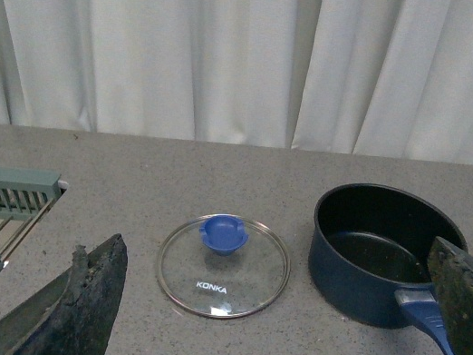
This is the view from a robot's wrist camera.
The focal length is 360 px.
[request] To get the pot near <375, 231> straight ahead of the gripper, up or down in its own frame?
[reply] Move the gripper down.
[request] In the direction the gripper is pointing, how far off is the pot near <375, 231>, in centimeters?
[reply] Around 32.8 cm to go.
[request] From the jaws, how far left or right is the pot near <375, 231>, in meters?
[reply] My estimate is 0.180 m to the right.
